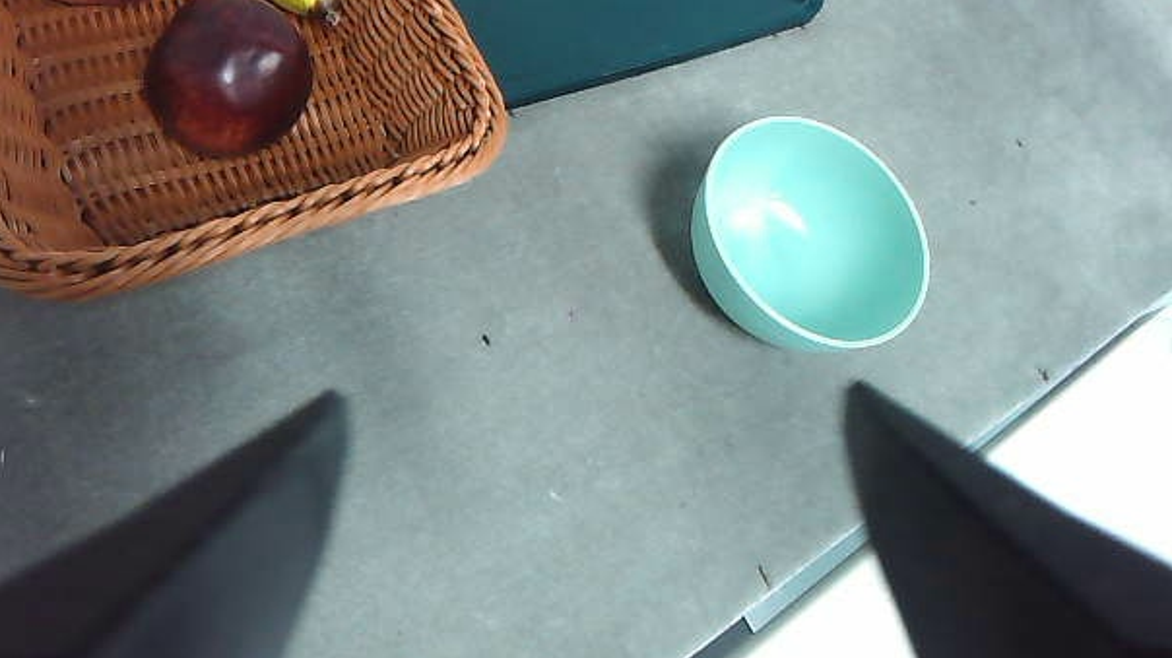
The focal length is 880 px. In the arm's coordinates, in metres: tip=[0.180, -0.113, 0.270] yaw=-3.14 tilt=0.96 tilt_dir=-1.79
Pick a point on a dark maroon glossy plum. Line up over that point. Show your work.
Dark maroon glossy plum: pixel (227, 80)
Spot straight below the gripper: (396, 632)
Offset right in the image ≈ -0.092 m
Offset up in the image ≈ 0.174 m
Image right, in the arm's axes = (cos(yaw), sin(yaw)) = (cos(-3.14), sin(-3.14)) = (-1.000, -0.002)
Image up, in the arm's axes = (-sin(yaw), cos(yaw)) = (0.002, -1.000)
Move = offset right × image right + offset up × image up = -0.092 × (-1.000, -0.002) + 0.174 × (0.002, -1.000) = (0.092, -0.174) m
New position = tip + move = (0.180, -0.113) + (0.092, -0.174) = (0.272, -0.287) m
Distance to move = √(0.092² + (-0.174)²) = 0.197 m
Lined up to begin with (within 0.02 m)? 0.197 ≥ 0.02, so no
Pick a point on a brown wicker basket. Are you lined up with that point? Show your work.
Brown wicker basket: pixel (90, 206)
Spot straight below the gripper: (396, 632)
Offset right in the image ≈ -0.138 m
Offset up in the image ≈ 0.144 m
Image right, in the arm's axes = (cos(yaw), sin(yaw)) = (cos(-3.14), sin(-3.14)) = (-1.000, -0.002)
Image up, in the arm's axes = (-sin(yaw), cos(yaw)) = (0.002, -1.000)
Move = offset right × image right + offset up × image up = -0.138 × (-1.000, -0.002) + 0.144 × (0.002, -1.000) = (0.138, -0.144) m
New position = tip + move = (0.180, -0.113) + (0.138, -0.144) = (0.318, -0.257) m
Distance to move = √(0.138² + (-0.144)²) = 0.199 m
Lined up (within 0.02 m)? 0.199 ≥ 0.02, so no
